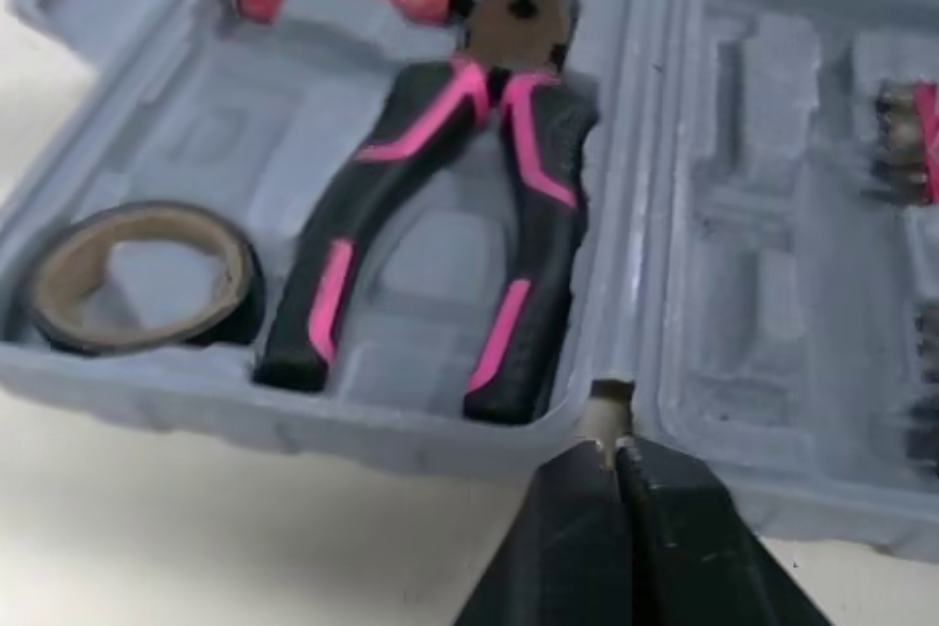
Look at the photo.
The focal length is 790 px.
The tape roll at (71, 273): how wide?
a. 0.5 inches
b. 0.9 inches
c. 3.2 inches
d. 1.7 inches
d. 1.7 inches
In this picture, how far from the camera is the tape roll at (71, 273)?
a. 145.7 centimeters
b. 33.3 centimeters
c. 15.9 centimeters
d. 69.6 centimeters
c. 15.9 centimeters
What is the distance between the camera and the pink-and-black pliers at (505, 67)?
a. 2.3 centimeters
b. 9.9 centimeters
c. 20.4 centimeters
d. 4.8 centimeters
c. 20.4 centimeters
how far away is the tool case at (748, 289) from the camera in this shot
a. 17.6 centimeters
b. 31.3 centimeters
a. 17.6 centimeters
